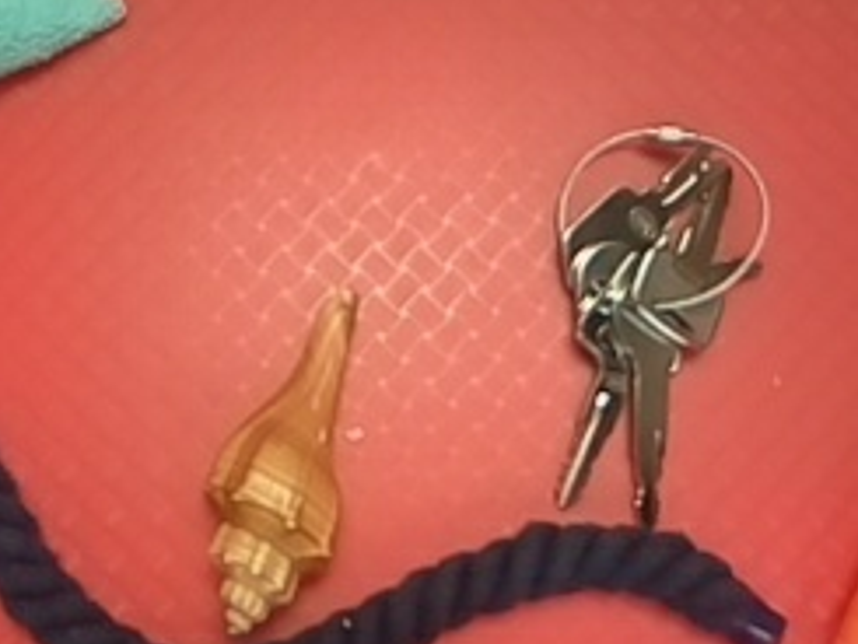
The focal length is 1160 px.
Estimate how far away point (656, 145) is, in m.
0.29
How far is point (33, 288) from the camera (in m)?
0.28
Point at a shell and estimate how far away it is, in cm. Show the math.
Position in the image: (278, 498)
Edges: (217, 459), (332, 468)
Size in pixels = sqrt((332 - 217)^2 + (468 - 459)^2) = 115 px
Physical size: about 2.7 cm
Depth = focal length * physical size / size in pixels = 1160 * 2.7 / 115 = 27.2 cm
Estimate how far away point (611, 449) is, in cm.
28.6
